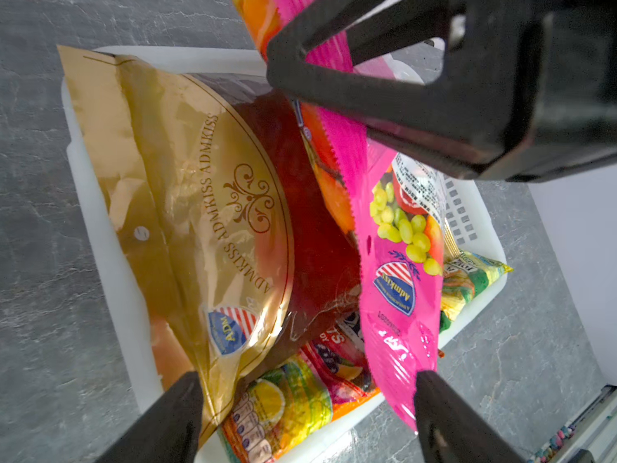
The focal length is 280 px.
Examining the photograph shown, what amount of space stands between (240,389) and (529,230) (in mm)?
651

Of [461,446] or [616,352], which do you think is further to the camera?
[616,352]

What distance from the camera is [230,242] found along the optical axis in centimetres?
16.2

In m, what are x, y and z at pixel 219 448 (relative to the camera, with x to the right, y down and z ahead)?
(-0.048, 0.108, 0.149)

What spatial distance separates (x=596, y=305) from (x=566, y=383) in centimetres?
19.7

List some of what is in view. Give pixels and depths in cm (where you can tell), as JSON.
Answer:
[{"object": "white basket", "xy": [97, 224], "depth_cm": 14.4}, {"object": "yellow-orange bag", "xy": [283, 404], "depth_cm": 16.1}, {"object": "pink bag", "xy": [399, 284]}, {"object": "gold-and-red bag", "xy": [196, 207], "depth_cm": 16.1}]

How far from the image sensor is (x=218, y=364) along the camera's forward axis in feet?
0.514

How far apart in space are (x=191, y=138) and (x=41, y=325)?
6.89 inches

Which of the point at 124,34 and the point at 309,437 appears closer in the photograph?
the point at 309,437

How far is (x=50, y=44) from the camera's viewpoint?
254mm

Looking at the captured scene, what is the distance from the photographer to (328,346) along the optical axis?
20.4 cm

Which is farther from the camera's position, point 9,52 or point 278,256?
point 9,52

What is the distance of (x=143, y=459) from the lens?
0.068m

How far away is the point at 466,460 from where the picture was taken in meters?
0.064

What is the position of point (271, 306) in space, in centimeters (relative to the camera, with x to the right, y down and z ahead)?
(-2.2, 4.2, 16.7)

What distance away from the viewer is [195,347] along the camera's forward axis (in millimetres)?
157

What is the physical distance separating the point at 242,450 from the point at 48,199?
0.234 m

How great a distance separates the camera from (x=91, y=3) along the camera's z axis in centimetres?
28.2
